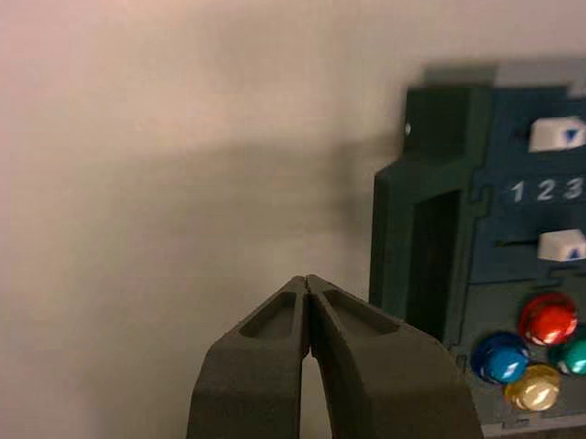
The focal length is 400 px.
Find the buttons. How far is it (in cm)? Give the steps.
Location: (549, 318)
Edges: (518, 319), (578, 319)
Apparent span = 578 - 518 = 60 px
Real span ~ 3.2 cm
Depth = focal length * real span / apparent span = 400 * 3.2 / 60 = 21.3 cm
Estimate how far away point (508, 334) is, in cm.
23.0
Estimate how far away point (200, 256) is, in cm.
30.0
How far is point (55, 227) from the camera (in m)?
0.278
